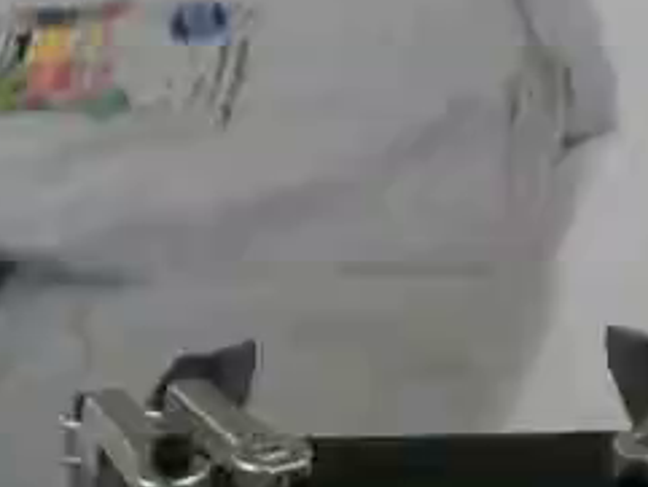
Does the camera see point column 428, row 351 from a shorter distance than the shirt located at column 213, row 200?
yes
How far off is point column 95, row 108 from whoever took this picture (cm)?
It's about 44 cm away.
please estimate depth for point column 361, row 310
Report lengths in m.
0.32 m, roughly.
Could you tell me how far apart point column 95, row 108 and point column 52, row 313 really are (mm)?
I'd say 143 mm.
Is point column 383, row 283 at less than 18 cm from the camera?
no
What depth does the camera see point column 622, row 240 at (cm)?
The camera is 33 cm from point column 622, row 240.
